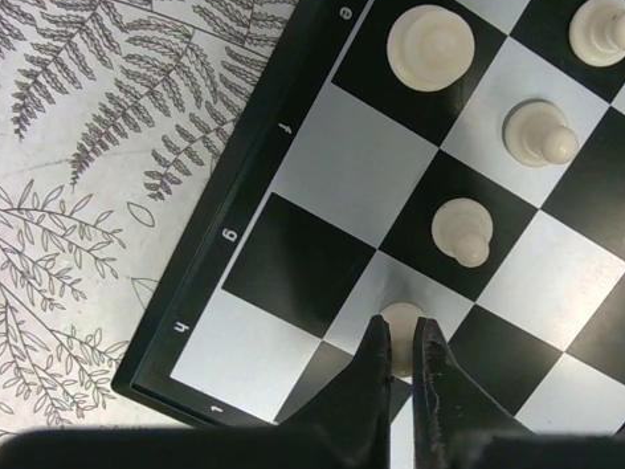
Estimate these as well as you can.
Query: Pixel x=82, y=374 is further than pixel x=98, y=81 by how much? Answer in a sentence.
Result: The depth of pixel x=82, y=374 exceeds that of pixel x=98, y=81 by 2.8 centimeters.
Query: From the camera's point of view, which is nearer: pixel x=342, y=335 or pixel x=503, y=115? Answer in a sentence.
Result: Of the two, pixel x=342, y=335 and pixel x=503, y=115, the one nearest the camera is pixel x=503, y=115.
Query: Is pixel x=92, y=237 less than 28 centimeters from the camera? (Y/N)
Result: Y
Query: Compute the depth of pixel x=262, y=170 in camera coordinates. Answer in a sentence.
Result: Pixel x=262, y=170 appears at a camera distance of 15.2 centimeters.
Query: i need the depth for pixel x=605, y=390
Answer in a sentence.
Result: Pixel x=605, y=390 sits 15.8 centimeters from the camera.
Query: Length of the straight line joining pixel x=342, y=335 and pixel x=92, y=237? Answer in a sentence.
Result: The real-world distance between pixel x=342, y=335 and pixel x=92, y=237 is approximately 7.9 centimeters.
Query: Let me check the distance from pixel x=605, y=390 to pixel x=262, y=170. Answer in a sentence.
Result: The estimated distance from pixel x=262, y=170 to pixel x=605, y=390 is 11.8 centimeters.
